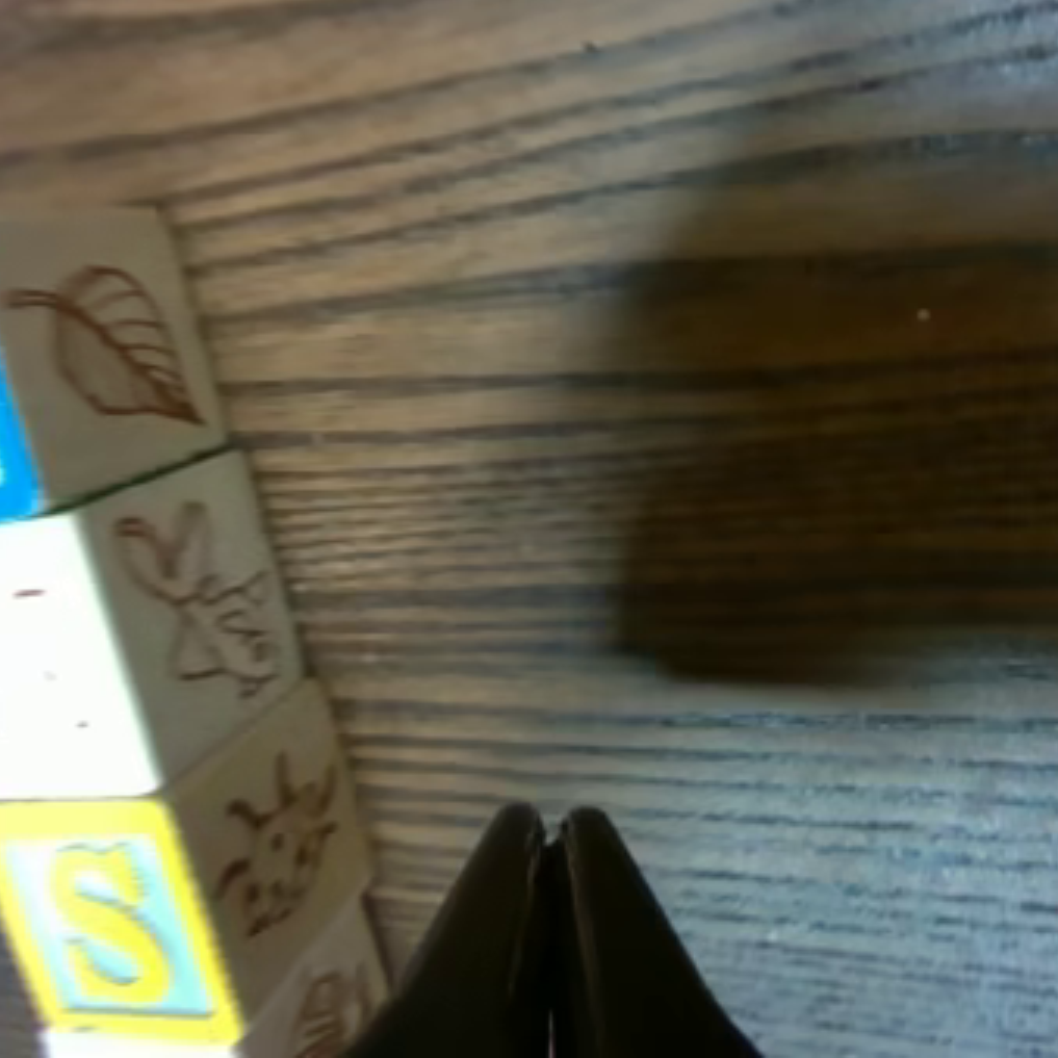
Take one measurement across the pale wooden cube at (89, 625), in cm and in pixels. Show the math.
True size ≈ 3.0 cm
Edge pixels: (59, 514), (136, 794)
Size in the image = sqrt((136 - 59)^2 + (794 - 514)^2) = 290 px
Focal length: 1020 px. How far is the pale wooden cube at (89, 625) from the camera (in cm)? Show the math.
Distance = focal length * true size / size in the image = 1020 * 3.0 / 290 = 10.6 cm
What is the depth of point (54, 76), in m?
0.120
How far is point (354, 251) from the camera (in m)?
0.113
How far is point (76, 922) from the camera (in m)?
0.111
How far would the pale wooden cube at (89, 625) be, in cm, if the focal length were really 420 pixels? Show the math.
Distance = focal length * true size / size in the image = 420 * 3.0 / 290 = 4.3 cm
